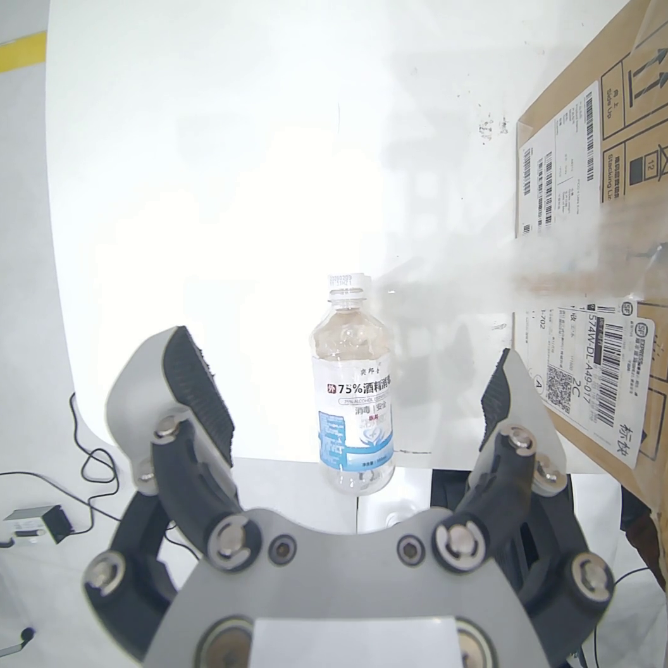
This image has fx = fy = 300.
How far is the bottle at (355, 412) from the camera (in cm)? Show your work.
Physical span ≈ 17.6 cm
Edges: (344, 274), (362, 494)
Span in the image = √((362 − 344)² + (494 − 274)²) = 221 px
Depth = focal length × physical span / span in the image = 300 × 17.6 / 221 = 23.9 cm
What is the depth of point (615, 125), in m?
0.130
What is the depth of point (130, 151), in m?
0.263
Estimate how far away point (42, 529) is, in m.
1.036
